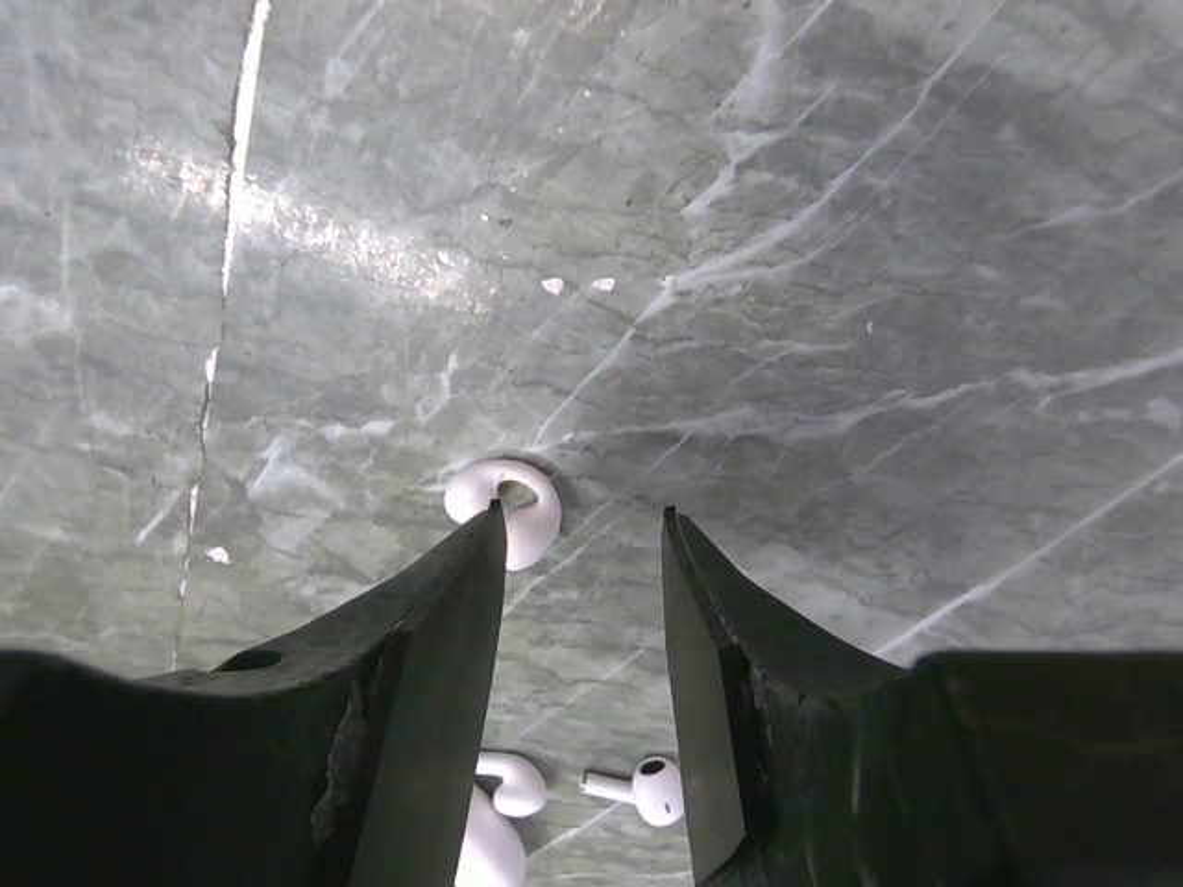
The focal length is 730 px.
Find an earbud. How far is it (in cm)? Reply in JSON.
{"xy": [520, 795], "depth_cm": 21.4}
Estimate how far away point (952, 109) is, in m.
0.13
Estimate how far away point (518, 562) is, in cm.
18.2
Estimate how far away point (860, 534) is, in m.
0.17
